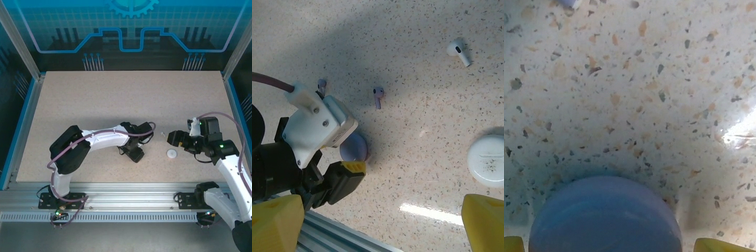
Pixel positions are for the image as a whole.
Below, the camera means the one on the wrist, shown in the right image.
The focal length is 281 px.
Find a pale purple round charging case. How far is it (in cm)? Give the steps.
Position in the image: (605, 245)
Opposite edges: (528, 246), (681, 246)
Apparent span = 681 − 528 = 153 px
True span ≈ 4.4 cm
Depth = focal length × true span ÷ apparent span = 281 × 4.4 ÷ 153 = 8.1 cm
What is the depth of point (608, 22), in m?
0.08
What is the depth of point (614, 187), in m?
0.08
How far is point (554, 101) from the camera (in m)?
0.09
